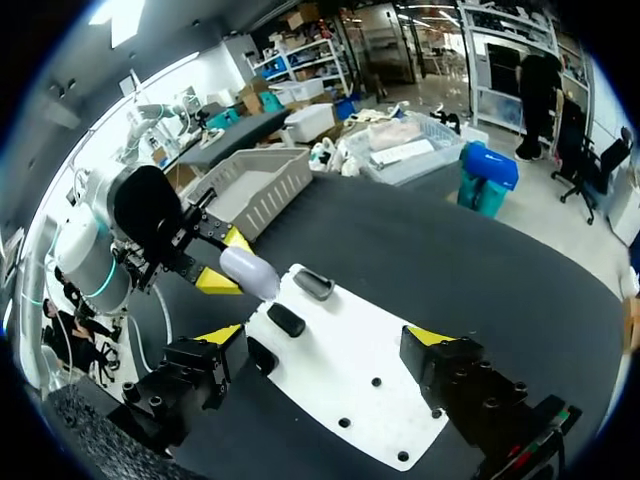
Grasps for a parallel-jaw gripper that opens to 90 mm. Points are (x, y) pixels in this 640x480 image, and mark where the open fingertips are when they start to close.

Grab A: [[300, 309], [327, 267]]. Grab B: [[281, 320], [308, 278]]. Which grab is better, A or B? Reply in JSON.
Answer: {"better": "A", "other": "finger_hits_object"}

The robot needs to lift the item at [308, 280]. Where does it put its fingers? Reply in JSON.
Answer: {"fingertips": [[306, 303], [329, 275]]}

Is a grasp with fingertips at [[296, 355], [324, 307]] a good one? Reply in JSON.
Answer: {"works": false, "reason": "slips"}

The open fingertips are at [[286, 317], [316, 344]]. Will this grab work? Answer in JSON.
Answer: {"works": false, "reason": "finger_hits_object"}

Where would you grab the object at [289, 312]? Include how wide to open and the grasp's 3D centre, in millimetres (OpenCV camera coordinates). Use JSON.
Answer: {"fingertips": [[278, 336], [300, 308]], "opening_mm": 49, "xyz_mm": [-47, 95, 269]}

